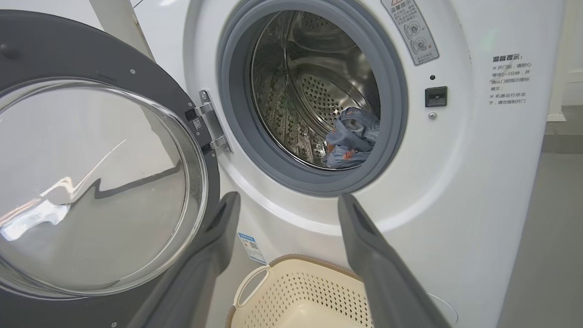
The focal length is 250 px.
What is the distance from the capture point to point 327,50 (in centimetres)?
62.8

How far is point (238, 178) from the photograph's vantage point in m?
0.56

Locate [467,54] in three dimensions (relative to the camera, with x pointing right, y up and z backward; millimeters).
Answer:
(170, 106, -238)

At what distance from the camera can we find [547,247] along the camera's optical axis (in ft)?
1.80

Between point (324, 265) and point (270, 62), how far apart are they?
0.50 m

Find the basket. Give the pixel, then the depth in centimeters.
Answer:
[302,301], 56.5 centimeters

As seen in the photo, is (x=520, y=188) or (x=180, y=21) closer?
(x=520, y=188)

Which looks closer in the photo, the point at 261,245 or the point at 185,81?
the point at 185,81

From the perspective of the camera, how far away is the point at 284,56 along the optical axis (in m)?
0.67

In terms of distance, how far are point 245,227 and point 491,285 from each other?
493mm

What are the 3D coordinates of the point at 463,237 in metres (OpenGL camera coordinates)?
(0.222, -0.096, -0.325)

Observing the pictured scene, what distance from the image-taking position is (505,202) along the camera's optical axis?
10.93 inches

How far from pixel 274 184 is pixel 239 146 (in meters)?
0.11

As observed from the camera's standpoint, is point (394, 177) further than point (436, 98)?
Yes

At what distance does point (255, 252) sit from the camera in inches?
26.30

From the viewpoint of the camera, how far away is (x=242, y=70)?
0.45 meters

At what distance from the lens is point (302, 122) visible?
2.401 ft

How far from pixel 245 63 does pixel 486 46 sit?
0.35m
